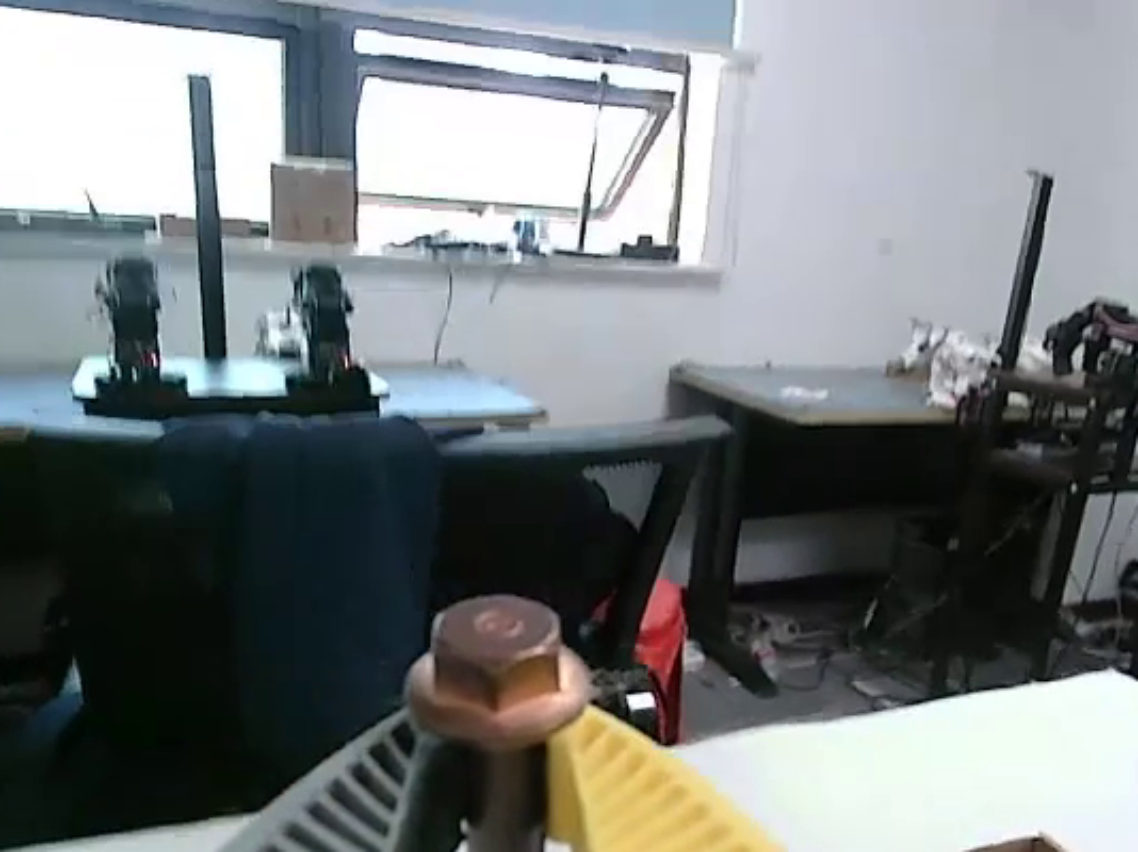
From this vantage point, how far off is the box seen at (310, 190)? I'd say 222.3 centimeters.
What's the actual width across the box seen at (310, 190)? roughly 18.2 centimeters
